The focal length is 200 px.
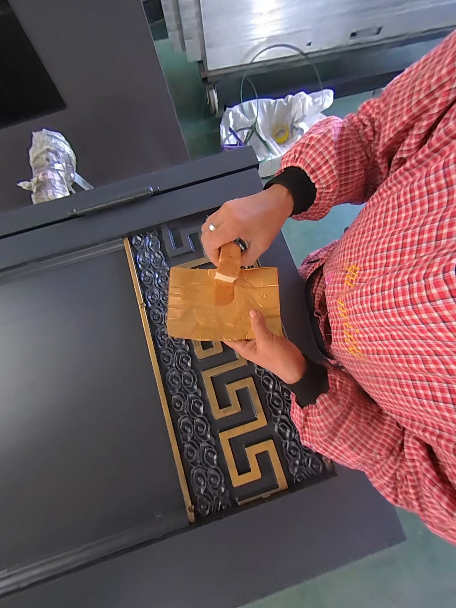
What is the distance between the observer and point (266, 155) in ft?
4.31

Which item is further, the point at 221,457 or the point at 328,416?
the point at 221,457

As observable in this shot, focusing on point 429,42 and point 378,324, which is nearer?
point 378,324

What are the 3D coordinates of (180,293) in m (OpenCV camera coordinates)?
(-0.073, -0.016, 0.300)

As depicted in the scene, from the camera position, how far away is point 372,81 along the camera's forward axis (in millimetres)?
1471

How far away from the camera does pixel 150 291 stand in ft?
1.38

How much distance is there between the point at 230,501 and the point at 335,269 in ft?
1.40

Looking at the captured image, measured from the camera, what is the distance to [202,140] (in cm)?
150.1

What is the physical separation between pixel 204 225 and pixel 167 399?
0.32m

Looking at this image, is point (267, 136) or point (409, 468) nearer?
point (409, 468)

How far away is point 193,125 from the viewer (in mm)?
1465

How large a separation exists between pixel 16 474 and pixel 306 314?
2.510 ft

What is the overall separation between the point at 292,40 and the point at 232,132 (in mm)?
734

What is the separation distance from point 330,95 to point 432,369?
180.0 cm

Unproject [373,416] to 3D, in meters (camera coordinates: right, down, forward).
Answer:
(0.180, 0.139, 0.242)

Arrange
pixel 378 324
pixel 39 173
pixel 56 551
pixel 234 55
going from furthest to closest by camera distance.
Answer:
pixel 234 55
pixel 39 173
pixel 56 551
pixel 378 324

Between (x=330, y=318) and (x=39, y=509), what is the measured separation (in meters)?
0.68

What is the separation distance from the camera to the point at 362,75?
145.7cm

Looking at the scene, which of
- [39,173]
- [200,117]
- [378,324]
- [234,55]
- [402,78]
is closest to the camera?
[378,324]

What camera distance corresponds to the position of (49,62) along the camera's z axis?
0.91m

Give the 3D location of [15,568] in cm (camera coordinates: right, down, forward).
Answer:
(-35.9, 44.6, 33.1)

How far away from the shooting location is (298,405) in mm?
265

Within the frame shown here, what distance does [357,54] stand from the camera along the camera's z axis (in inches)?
53.93
